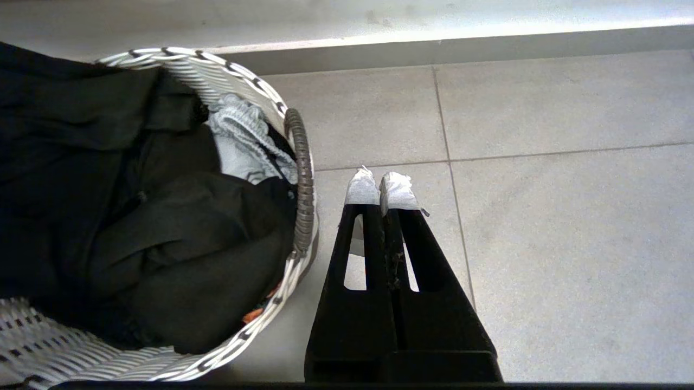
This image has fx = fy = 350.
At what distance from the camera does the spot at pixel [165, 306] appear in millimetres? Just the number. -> 302
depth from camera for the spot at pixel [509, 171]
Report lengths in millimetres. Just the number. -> 685
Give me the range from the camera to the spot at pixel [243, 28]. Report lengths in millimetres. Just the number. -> 639
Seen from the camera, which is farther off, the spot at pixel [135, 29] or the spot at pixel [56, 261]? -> spot at pixel [135, 29]
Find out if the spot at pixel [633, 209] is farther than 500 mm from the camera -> Yes.
